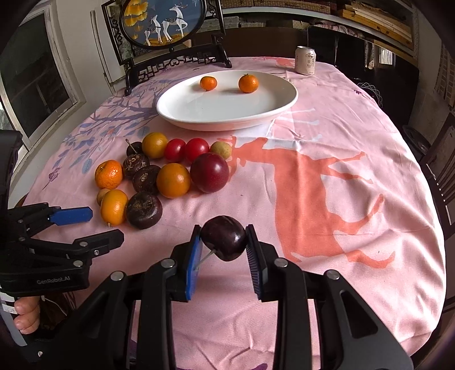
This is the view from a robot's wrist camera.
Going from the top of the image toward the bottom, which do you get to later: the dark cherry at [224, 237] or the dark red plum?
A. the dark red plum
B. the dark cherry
B. the dark cherry
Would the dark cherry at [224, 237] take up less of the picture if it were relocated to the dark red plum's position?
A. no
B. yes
B. yes
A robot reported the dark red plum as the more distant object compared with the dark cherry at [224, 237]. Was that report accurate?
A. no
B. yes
B. yes
